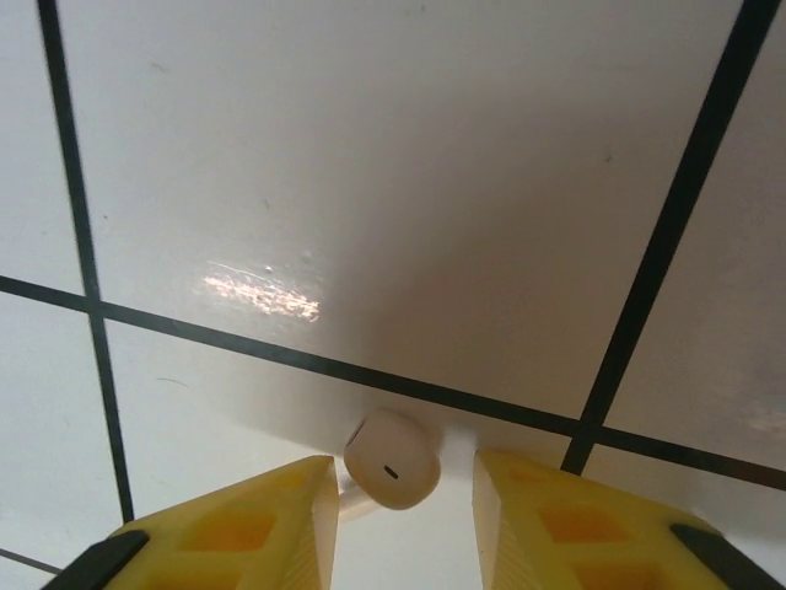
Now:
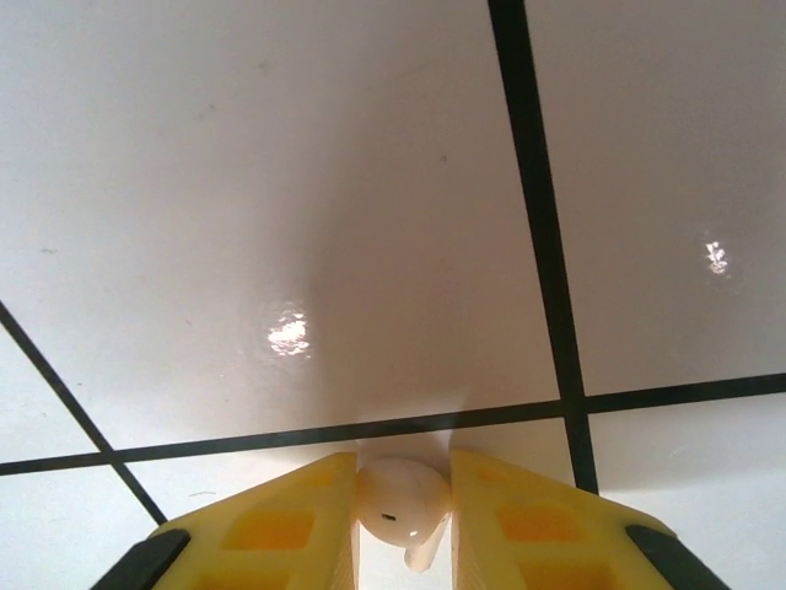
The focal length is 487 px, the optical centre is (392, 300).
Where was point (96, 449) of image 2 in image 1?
[82, 292]
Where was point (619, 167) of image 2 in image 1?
[749, 230]
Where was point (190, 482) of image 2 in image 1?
[165, 365]
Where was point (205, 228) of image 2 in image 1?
[338, 116]
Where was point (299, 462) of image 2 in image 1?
[293, 387]
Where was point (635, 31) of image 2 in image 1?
out of view
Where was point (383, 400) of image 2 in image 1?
[415, 356]
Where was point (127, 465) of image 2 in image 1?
[106, 321]
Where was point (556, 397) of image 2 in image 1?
[577, 417]
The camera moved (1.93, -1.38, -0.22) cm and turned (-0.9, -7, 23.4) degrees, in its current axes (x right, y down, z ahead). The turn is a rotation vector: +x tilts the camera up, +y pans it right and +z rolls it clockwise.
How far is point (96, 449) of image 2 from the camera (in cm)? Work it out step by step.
Match in image 1: (82, 292)
Lens distortion: small
Without the rotation = (82, 292) rotated by (0.9, 7, -23.4) degrees = (178, 390)
Shift in x = 178 − 96 = 82 px
Pixels from centre = 178 − 392 = -214 px
Depth = (focal length × move right − pixels from centre × move ahead) / shift = (487 × 1.93 − (-214) × (-0.22)) / 82 = (939.91 − 47.08) / 82 = 892.83 / 82 = 10.9 cm
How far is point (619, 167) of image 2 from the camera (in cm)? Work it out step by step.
Match in image 1: (749, 230)
Lens distortion: small
Without the rotation = (749, 230) rotated by (0.9, 7, -23.4) degrees = (783, 52)
Shift in x = 783 − 619 = 164 px
Pixels from centre = 783 − 392 = 391 px
Depth = (focal length × move right − pixels from centre × move ahead) / shift = (487 × 1.93 − 391 × (-0.22)) / 164 = (939.91 − (-86.02)) / 164 = 1025.93 / 164 = 6.3 cm
